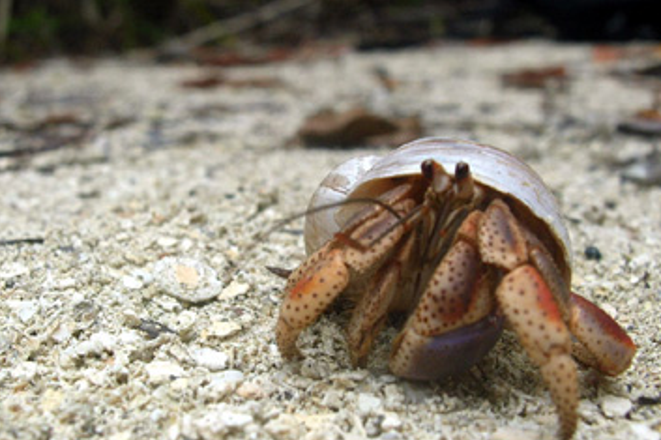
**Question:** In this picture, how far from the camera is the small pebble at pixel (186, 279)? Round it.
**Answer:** 7 in.

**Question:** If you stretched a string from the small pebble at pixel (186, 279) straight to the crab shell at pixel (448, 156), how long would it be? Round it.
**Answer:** 2 in.

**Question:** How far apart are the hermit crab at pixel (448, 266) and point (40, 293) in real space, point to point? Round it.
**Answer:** 3 in.

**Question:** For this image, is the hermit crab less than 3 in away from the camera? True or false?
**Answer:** False.

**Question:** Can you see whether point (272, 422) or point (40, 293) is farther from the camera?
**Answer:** Point (40, 293).

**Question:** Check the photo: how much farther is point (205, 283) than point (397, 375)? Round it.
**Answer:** 1 in.

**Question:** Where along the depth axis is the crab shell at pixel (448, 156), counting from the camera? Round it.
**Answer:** 6 in.

